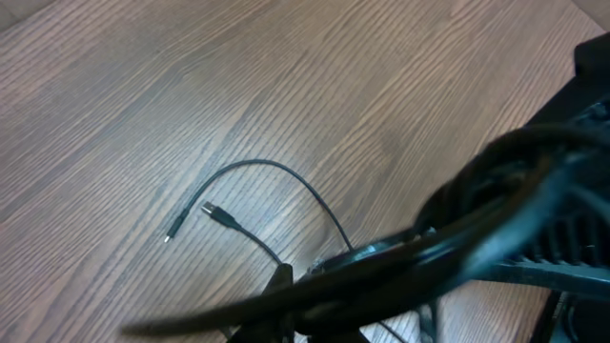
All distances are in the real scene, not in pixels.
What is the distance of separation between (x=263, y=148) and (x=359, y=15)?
0.268m

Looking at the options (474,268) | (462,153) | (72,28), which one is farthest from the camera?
(462,153)

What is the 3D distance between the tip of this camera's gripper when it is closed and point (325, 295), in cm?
2.3

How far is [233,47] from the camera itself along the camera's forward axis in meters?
0.416

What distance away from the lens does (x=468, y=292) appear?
15.99 inches

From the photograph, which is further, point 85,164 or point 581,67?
point 85,164

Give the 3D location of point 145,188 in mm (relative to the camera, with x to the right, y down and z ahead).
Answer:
(-181, 18, 348)

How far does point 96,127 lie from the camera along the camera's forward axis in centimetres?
35.2

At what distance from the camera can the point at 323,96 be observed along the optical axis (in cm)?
42.9

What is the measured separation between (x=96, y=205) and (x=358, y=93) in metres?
0.354

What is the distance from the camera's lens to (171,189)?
0.354 metres

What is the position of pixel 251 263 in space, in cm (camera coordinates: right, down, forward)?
(-6.3, 10.5, 35.4)

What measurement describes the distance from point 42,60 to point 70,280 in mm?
253

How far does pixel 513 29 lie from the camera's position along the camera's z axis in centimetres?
55.3

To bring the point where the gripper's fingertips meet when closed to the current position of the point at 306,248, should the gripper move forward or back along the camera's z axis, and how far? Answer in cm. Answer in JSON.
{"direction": "forward", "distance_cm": 27.8}

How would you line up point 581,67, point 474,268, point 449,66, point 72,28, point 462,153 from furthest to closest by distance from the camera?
1. point 449,66
2. point 462,153
3. point 72,28
4. point 581,67
5. point 474,268

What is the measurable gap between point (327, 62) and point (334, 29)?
2.36 inches

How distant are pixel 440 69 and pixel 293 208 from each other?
32.9cm

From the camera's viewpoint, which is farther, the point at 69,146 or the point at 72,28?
the point at 72,28

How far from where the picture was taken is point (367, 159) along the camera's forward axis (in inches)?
16.57

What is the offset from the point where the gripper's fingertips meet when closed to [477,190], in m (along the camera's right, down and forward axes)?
(0.054, -0.028, 0.001)

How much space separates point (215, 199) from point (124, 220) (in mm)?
98

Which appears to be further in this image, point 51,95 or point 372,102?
point 372,102

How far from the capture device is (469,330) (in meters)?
0.394

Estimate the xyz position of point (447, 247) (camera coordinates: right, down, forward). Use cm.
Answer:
(3.3, 1.8, 7.3)

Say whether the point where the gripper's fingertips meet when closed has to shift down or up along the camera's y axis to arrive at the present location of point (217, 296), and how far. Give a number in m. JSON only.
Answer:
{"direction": "down", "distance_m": 0.103}

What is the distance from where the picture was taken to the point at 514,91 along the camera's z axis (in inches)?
20.31
